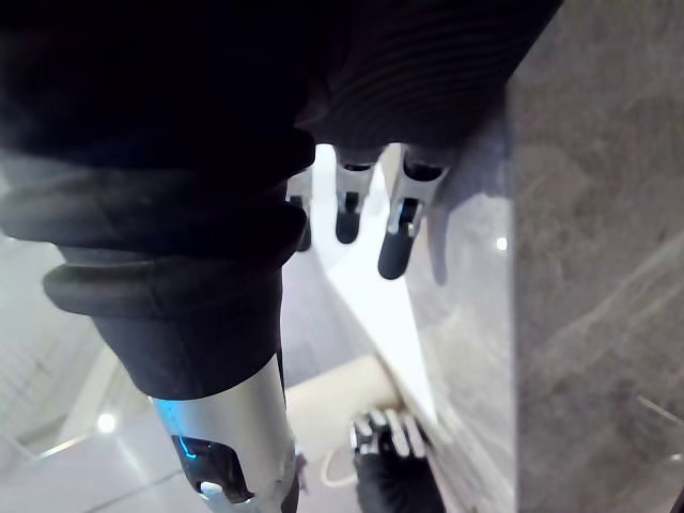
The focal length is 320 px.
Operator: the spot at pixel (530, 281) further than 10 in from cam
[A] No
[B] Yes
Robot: A
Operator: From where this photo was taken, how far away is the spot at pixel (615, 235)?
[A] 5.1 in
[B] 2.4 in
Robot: A
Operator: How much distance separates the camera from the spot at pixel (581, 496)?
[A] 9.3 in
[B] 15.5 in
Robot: A
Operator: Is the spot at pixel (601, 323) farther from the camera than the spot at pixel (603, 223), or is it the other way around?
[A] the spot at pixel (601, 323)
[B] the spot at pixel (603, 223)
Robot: A
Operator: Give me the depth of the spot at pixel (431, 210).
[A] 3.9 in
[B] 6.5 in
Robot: B
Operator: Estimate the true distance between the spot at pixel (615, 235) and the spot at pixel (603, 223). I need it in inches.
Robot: 0.4 in
